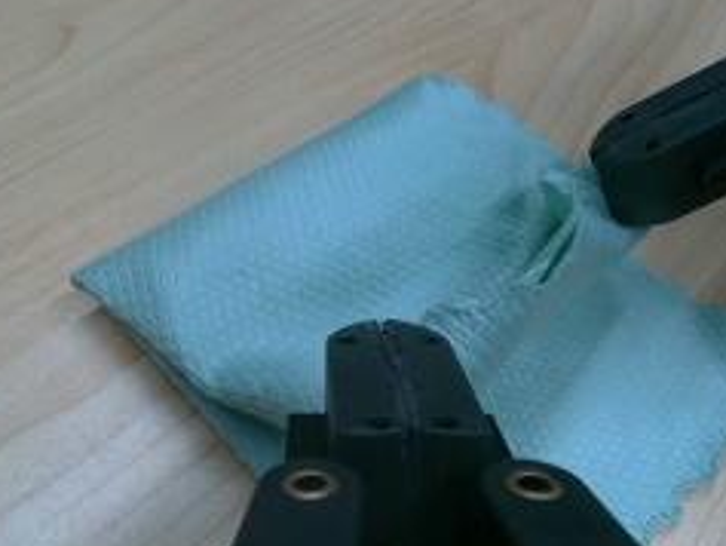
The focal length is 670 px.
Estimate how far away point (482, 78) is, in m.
0.239
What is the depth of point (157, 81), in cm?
21.1
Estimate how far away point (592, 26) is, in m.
0.271
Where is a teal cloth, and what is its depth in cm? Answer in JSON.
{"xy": [427, 222], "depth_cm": 17.1}
